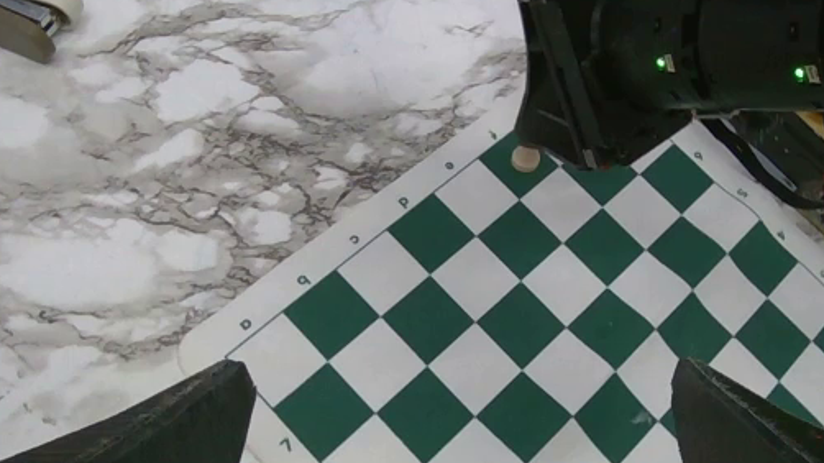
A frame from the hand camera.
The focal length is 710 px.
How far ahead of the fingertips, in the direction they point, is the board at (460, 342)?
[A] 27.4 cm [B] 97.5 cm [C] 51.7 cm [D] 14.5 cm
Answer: D
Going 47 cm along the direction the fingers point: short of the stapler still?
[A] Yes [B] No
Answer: B
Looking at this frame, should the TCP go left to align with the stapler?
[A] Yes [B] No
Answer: A
